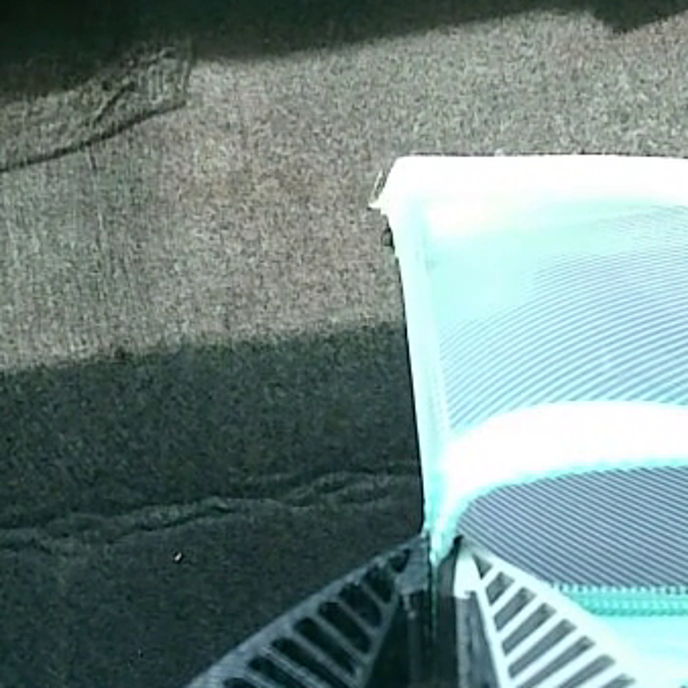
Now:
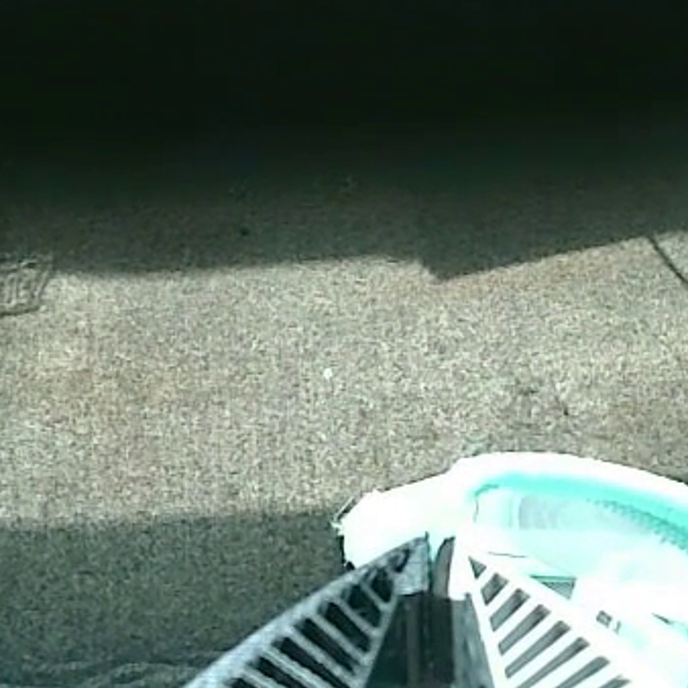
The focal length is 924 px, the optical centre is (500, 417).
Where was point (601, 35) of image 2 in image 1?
out of view
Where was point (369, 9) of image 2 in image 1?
out of view
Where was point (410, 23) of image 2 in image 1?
out of view
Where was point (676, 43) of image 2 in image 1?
out of view
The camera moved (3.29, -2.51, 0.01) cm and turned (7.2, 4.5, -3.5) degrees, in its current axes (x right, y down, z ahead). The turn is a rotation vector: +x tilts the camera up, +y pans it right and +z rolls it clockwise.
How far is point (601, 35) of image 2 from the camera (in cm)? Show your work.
In image 1: out of view, so can't triangulate
Depth by eye ≈ 31.6 cm
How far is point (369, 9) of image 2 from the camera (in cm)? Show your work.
In image 1: out of view, so can't triangulate
Depth by eye ≈ 31.0 cm
